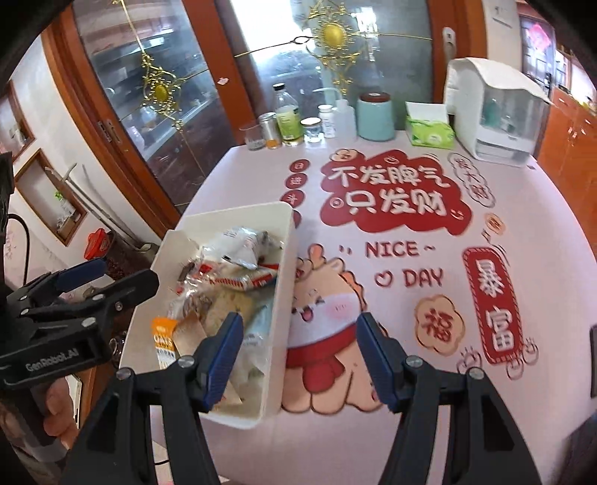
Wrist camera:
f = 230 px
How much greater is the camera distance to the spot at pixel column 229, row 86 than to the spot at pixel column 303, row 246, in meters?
Around 0.147 meters
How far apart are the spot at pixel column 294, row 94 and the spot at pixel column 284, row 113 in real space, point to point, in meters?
Around 0.113 meters
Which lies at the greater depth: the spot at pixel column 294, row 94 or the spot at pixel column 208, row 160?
The spot at pixel column 208, row 160
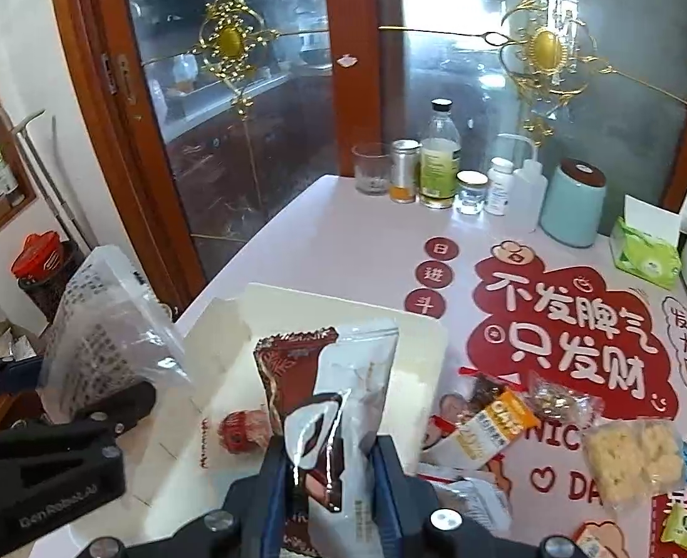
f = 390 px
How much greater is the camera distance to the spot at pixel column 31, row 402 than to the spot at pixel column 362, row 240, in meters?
Around 0.299 meters
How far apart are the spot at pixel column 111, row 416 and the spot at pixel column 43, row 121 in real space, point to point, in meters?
Around 1.355 meters
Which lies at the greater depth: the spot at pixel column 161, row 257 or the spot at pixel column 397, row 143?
The spot at pixel column 161, row 257
